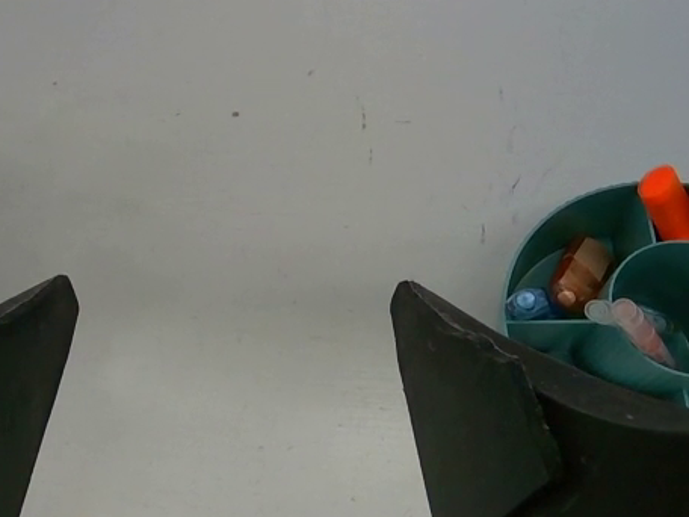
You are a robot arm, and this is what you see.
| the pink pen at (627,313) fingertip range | 160 mm |
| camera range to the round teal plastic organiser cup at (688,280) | 289 mm |
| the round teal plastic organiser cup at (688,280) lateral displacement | 219 mm to the right |
